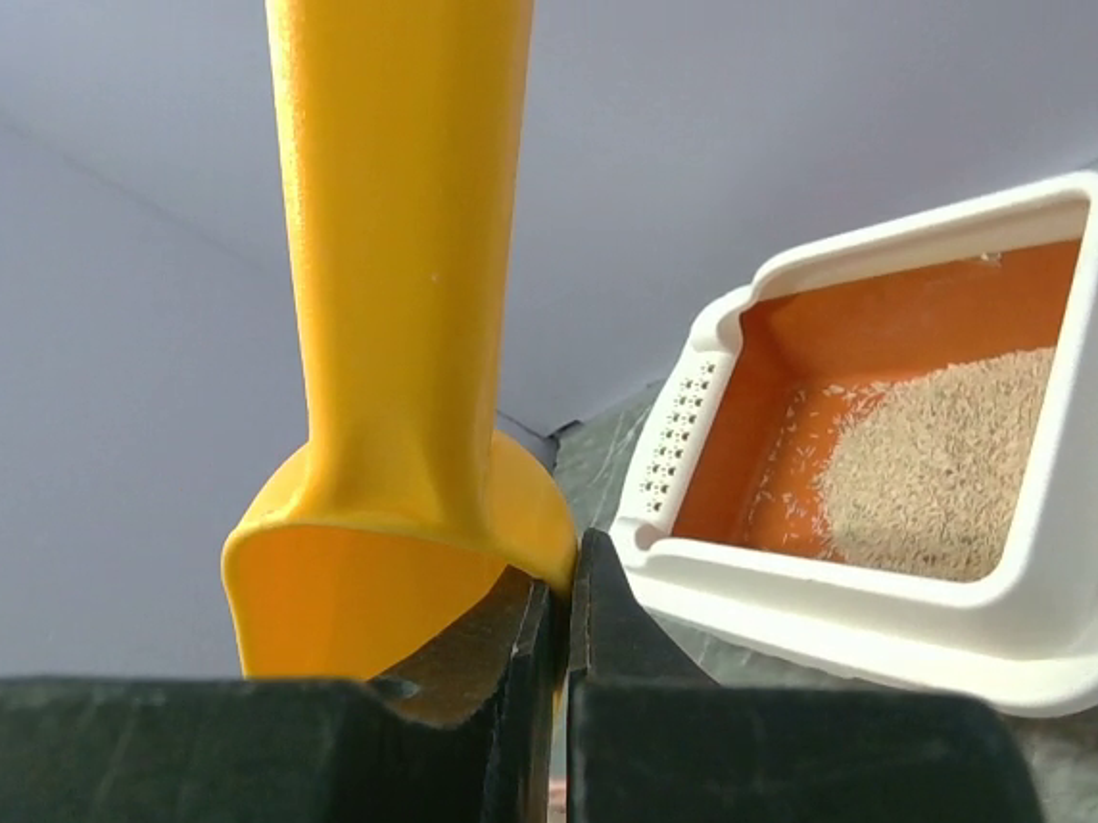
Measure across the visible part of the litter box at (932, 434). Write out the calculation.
Actual size ~ 27.3 cm
Edge pixels: (862, 677), (1003, 193)
Size in the image = sqrt((1003 - 862)**2 + (677 - 193)**2) = 504 px
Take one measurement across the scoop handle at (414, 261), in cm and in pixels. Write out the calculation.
Actual size ~ 2.6 cm
Edge pixels: (292, 261), (505, 261)
Size in the image = 505 - 292 = 213 px
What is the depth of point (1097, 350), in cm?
33.7
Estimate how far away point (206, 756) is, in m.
0.032
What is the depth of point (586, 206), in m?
0.702
